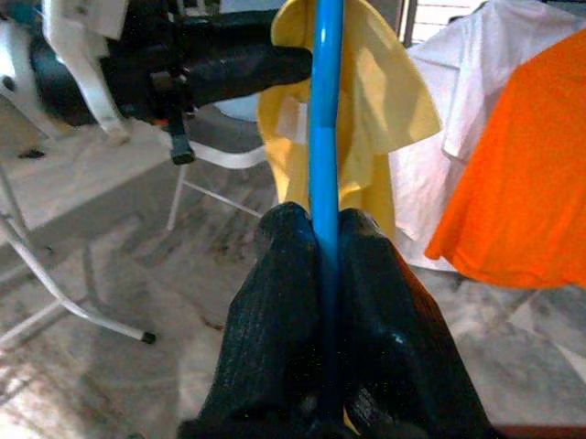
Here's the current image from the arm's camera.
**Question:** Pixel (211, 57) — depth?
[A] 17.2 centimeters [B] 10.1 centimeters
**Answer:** A

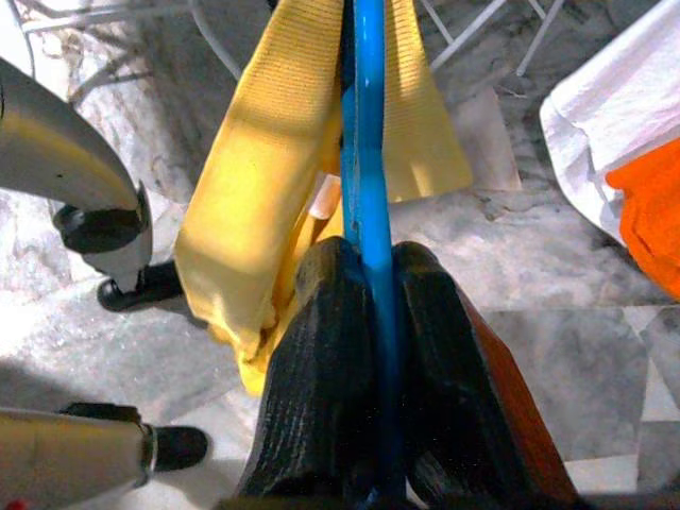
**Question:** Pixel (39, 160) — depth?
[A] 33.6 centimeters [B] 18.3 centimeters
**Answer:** A

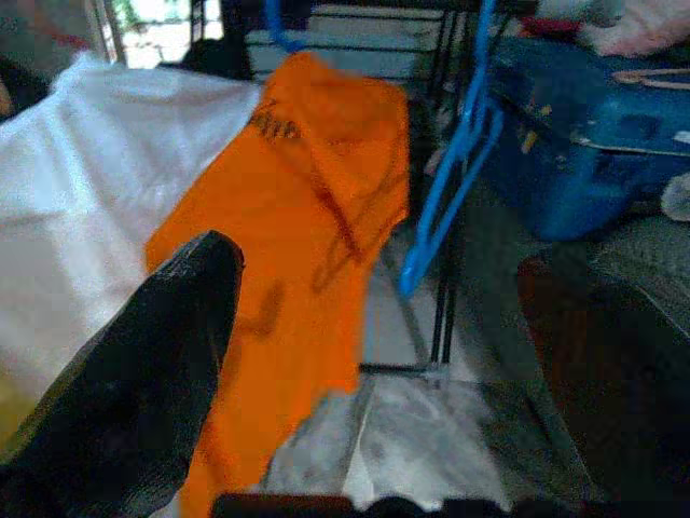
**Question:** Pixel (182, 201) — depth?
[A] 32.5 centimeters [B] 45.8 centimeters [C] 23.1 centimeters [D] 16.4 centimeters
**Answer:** A

